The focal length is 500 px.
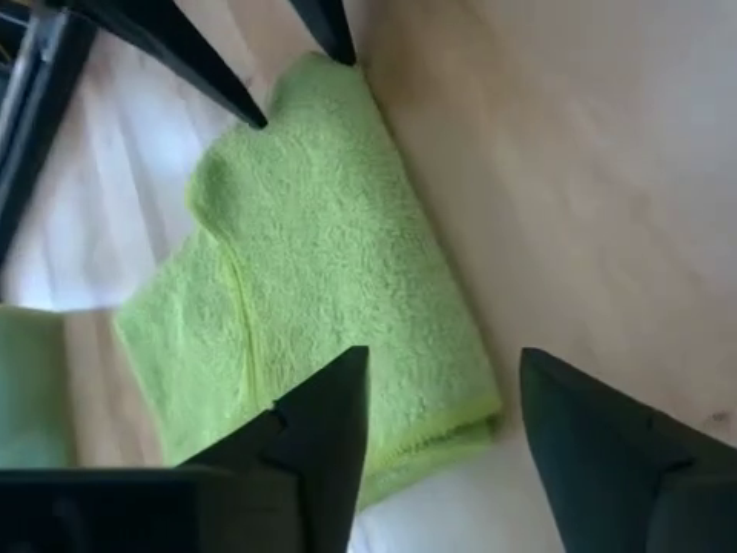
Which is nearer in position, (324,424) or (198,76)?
(324,424)

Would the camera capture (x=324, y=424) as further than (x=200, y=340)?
No

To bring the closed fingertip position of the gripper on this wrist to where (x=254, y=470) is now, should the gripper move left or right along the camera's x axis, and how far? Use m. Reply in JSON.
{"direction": "left", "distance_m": 0.030}

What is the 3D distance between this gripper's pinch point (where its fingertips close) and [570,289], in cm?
3.8

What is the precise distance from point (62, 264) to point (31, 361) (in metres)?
0.076

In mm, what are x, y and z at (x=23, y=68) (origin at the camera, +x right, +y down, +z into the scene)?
(-280, -169, 422)

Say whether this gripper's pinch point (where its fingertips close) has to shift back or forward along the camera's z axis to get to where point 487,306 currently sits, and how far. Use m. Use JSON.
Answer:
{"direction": "forward", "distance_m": 0.027}

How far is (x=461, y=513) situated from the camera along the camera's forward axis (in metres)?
0.138

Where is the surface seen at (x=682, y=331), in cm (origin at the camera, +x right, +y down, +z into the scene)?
(6.8, 1.2, 10.2)

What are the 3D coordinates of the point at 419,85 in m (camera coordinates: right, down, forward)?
(0.016, -0.060, 0.156)

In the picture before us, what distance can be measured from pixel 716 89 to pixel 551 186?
40mm

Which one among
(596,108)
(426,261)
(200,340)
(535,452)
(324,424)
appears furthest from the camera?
(200,340)

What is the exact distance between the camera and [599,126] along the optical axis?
0.383 feet

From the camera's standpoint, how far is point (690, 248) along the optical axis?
0.334 ft

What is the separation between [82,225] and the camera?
370mm

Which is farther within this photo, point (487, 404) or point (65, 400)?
point (65, 400)

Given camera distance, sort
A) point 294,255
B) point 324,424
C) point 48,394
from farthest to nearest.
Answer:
point 48,394, point 294,255, point 324,424

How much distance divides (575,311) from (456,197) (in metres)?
0.047

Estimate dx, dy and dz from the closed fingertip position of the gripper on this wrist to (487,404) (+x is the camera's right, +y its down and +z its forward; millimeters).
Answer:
(14, 13, 19)

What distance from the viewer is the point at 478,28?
0.142 meters

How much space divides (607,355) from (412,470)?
6.3cm

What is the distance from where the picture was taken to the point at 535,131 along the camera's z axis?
12.8 cm

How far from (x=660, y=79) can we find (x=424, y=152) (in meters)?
0.067

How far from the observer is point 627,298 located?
11.0cm

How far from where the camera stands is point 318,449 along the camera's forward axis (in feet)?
0.207

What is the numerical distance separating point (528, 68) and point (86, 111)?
356 millimetres

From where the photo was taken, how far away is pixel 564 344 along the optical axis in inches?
4.73
